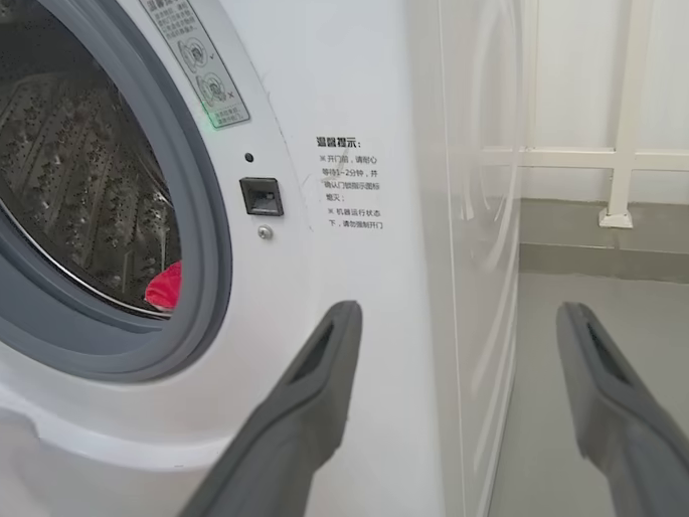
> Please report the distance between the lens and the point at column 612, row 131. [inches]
44.5 inches
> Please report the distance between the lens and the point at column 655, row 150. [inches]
41.1 inches
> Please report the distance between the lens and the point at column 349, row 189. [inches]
10.1 inches
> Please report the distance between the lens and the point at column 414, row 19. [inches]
8.6 inches
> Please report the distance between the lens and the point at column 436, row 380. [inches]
11.7 inches
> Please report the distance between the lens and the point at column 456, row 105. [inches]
11.0 inches
